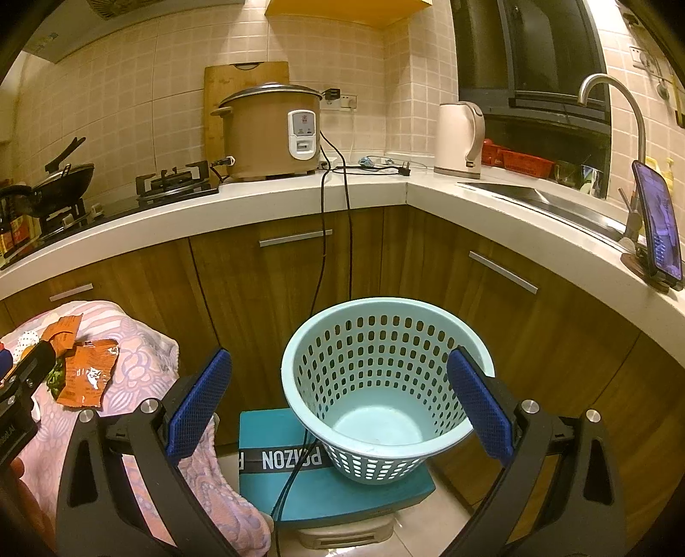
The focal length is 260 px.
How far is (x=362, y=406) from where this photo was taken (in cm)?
49.5

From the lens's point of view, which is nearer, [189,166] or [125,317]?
[125,317]

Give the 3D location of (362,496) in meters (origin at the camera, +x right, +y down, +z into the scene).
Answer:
(0.035, 0.379, 0.344)

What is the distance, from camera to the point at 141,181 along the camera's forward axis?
53.9 centimetres

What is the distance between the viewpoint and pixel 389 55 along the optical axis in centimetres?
82.7

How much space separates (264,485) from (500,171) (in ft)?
3.73

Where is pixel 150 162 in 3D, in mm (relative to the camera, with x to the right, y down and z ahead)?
(-707, -430, 712)

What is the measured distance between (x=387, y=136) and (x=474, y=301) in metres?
0.91

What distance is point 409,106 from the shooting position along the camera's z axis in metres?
0.86

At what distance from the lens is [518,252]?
321mm

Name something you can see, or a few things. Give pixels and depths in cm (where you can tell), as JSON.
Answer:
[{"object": "propped phone", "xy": [656, 227]}, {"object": "light-blue perforated basket", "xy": [386, 381], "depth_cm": 48.7}, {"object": "rice cooker", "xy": [274, 133], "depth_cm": 51.8}, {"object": "teal box", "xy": [300, 475], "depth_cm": 37.9}, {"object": "wrappers", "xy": [86, 378]}, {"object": "kettle", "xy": [460, 139], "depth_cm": 64.5}]

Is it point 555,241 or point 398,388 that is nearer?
point 555,241

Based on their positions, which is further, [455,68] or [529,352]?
[455,68]

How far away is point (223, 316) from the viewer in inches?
19.74

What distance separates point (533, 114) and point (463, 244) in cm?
75.7

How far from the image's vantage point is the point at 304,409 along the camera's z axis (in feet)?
0.82

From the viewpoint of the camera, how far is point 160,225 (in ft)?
1.18

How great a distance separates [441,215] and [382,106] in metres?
0.83
